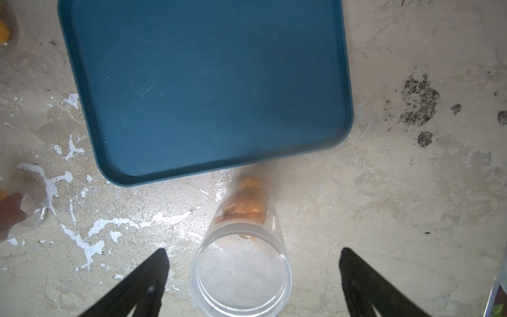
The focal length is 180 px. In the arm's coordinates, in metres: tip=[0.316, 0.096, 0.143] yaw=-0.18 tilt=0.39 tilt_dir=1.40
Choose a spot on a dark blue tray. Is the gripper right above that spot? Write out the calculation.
Dark blue tray: at (212, 84)
Going straight down, the gripper lands at: (253, 244)
Error right in the picture ≈ -0.051 m
Error up in the picture ≈ 0.123 m
Picture right, in the arm's axes = (cos(yaw), sin(yaw)) = (cos(-0.18), sin(-0.18)) = (0.984, -0.179)
Picture up, in the arm's axes = (-sin(yaw), cos(yaw)) = (0.179, 0.984)
Move = error right × picture right + error up × picture up = -0.051 × (0.984, -0.179) + 0.123 × (0.179, 0.984) = (-0.028, 0.130) m
Goal = tip + move = (0.316, 0.096) + (-0.028, 0.130) = (0.288, 0.226) m
Length of the move = √((-0.028)² + 0.130²) = 0.133 m
Lined up (within 0.02 m)? 0.133 ≥ 0.02, so no
